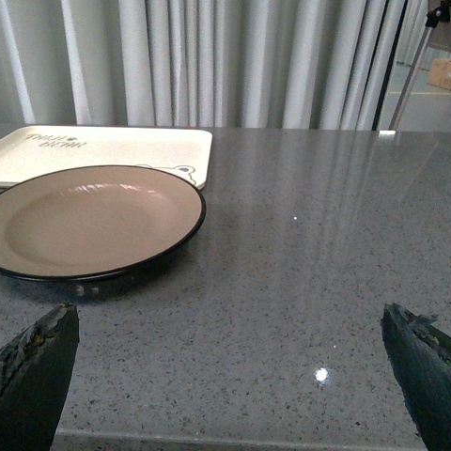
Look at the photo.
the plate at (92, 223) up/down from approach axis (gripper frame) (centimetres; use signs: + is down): 12.2
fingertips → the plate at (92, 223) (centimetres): 31.7
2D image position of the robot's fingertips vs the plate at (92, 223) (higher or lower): lower
